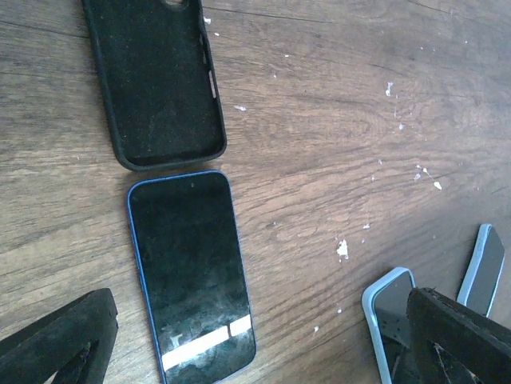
Input: Determine the lateral and vertical displacement of the end effector required to align it with the empty black case at x=156, y=88 in the gripper's own frame. No need to be exact.
Output: Just 7 centimetres to the left and 5 centimetres up.
Input: Quick check: fingertips to the empty black case at x=156, y=88, along the approach axis, how far? No need to be exact.
Output: 14 centimetres in the pointing direction.
